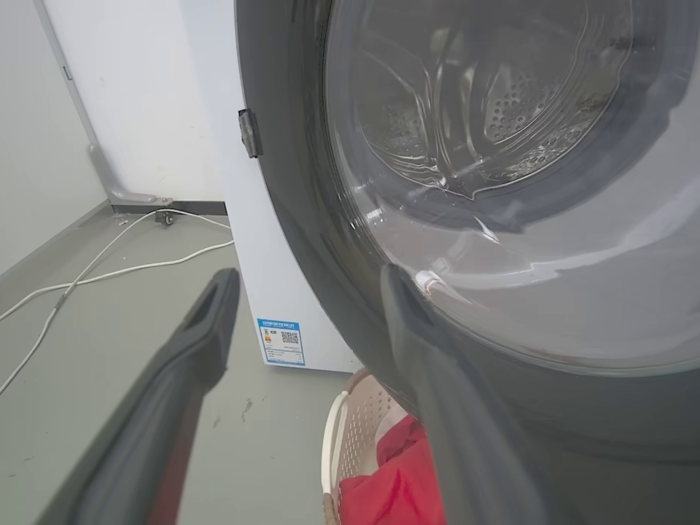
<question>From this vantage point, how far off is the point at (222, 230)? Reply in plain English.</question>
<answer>The range from the camera to the point at (222, 230) is 1.078 m.</answer>
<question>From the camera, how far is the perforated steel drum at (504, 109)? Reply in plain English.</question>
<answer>The perforated steel drum at (504, 109) appears at a camera distance of 0.390 m.</answer>
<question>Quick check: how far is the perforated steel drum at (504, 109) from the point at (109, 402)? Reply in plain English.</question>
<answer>The distance from the perforated steel drum at (504, 109) to the point at (109, 402) is 0.756 m.</answer>
